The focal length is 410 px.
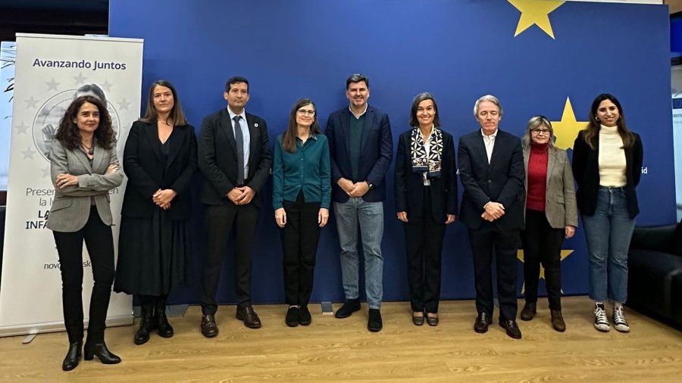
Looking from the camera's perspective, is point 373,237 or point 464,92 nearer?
point 373,237

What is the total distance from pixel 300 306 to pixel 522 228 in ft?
5.50

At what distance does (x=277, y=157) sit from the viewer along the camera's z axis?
2986mm

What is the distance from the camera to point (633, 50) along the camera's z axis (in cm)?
369

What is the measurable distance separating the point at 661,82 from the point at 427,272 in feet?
9.41

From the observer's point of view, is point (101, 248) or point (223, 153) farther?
point (223, 153)

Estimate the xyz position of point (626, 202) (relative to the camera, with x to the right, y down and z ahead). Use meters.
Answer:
(2.03, 0.08, 2.91)

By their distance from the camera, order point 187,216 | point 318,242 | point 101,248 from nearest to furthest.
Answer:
point 101,248 < point 187,216 < point 318,242

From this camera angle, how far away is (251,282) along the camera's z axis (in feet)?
11.1

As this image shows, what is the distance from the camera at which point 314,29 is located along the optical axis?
341 centimetres

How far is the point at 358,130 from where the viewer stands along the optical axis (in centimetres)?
305

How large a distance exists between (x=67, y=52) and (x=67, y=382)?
214cm

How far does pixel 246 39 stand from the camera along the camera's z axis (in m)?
3.35

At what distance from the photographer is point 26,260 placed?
2.76 meters

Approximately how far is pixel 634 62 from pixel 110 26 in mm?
4496

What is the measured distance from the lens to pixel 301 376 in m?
2.22

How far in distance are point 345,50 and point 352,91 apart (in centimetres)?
65

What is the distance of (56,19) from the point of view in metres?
4.12

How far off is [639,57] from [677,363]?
268 centimetres

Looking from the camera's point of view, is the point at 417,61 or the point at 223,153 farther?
the point at 417,61

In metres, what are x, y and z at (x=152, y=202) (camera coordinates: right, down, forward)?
(-1.22, 0.07, 2.64)

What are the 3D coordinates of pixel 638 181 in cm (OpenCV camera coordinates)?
(216, -7, 296)

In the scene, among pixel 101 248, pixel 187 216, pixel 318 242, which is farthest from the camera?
pixel 318 242
